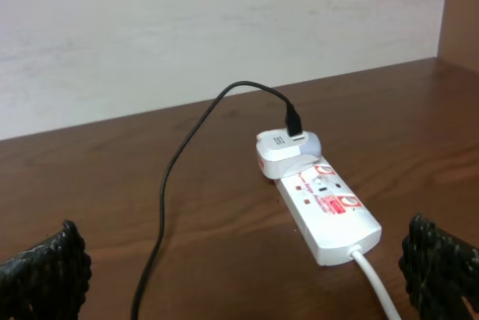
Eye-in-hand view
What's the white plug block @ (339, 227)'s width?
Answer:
approximately 6.3 centimeters
